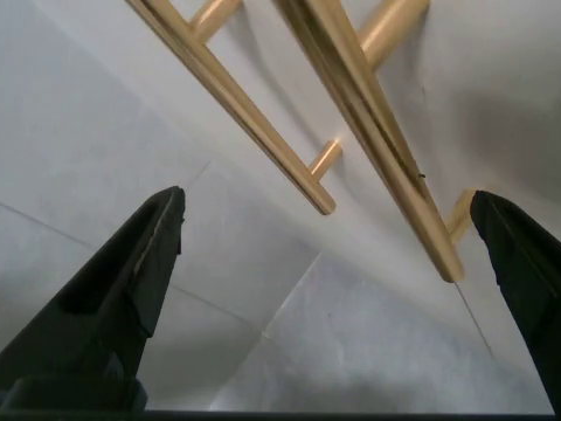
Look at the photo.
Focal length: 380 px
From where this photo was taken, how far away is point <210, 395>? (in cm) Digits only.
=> 84.5
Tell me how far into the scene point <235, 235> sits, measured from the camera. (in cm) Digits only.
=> 70.7
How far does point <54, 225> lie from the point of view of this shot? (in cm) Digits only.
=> 52.5
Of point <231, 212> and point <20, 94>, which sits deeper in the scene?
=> point <231, 212>
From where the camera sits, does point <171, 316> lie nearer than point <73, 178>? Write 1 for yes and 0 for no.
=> 0
